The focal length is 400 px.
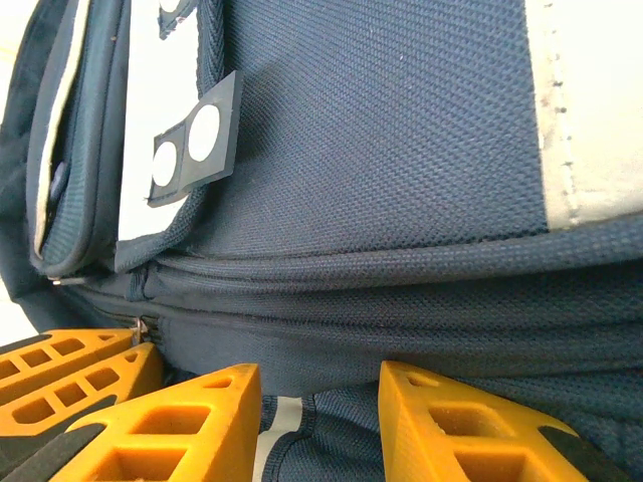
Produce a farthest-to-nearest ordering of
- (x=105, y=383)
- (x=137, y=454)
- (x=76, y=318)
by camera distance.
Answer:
(x=76, y=318) → (x=105, y=383) → (x=137, y=454)

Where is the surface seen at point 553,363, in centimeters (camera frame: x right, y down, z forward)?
(3.9, 2.1, 6.6)

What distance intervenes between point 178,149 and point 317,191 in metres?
0.055

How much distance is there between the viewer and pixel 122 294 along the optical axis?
186 mm

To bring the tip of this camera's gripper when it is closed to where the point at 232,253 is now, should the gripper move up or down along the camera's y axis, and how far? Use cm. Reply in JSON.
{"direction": "up", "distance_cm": 3.0}

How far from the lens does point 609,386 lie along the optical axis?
0.063m

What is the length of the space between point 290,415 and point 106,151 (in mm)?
128

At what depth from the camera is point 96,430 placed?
0.205ft

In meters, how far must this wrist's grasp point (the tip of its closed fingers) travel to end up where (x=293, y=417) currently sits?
0.030

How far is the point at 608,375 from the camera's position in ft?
0.208

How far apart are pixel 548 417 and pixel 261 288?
63mm

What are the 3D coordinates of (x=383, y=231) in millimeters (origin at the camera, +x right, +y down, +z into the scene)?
(11, -1, 70)

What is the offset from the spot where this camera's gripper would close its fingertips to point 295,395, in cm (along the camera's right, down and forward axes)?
(-0.7, 1.0, 1.8)

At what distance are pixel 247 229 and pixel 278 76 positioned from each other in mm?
37

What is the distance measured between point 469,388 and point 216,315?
0.262 feet

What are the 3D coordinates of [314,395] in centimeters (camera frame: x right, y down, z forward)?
(-0.1, 4.3, 10.9)

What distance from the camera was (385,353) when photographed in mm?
88

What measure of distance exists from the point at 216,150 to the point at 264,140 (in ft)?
0.038

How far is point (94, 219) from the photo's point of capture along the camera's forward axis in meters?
0.165

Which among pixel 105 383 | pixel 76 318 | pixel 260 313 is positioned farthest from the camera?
pixel 76 318

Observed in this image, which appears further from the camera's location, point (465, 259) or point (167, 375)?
point (167, 375)

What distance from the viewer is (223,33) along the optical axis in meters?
0.108

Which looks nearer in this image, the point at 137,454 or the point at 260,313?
the point at 137,454

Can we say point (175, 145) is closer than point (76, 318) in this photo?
Yes

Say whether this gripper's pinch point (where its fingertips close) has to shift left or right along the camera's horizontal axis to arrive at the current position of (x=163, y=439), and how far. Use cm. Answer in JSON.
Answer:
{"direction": "left", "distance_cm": 2.5}

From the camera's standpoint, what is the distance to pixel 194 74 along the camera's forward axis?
0.371ft

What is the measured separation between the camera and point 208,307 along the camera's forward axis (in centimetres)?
12.6
